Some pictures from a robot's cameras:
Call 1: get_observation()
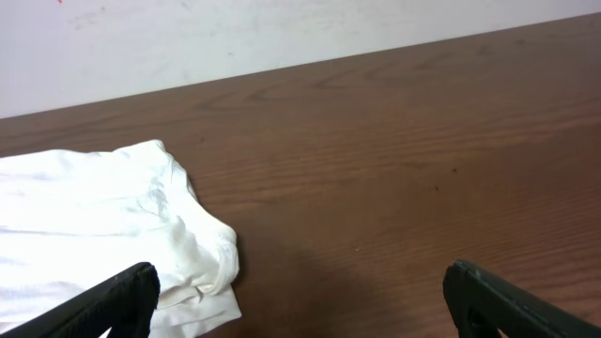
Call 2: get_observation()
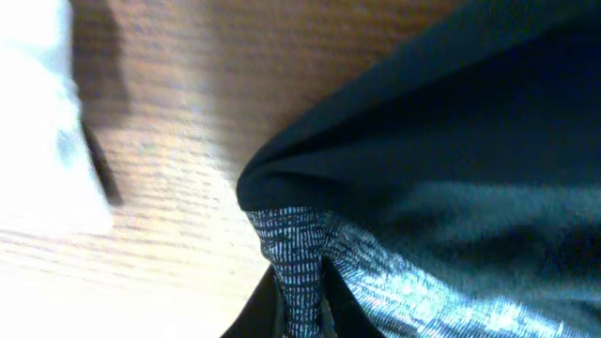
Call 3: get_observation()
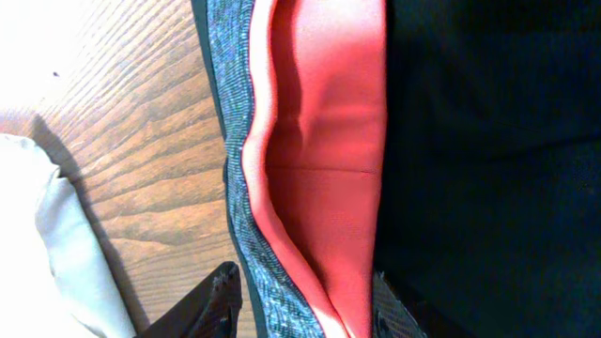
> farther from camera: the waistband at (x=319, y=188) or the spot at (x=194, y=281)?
The spot at (x=194, y=281).
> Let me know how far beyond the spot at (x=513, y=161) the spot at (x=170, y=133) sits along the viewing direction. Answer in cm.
7.3 centimetres.
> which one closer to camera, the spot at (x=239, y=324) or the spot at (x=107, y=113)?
The spot at (x=239, y=324).
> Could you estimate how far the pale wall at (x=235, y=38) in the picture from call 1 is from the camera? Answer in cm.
55.3 centimetres.
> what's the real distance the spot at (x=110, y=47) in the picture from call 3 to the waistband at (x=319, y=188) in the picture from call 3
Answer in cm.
16.8 centimetres.
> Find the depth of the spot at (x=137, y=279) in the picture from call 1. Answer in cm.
8.4 centimetres.
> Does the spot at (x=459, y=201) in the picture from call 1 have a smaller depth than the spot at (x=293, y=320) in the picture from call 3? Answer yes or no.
No.
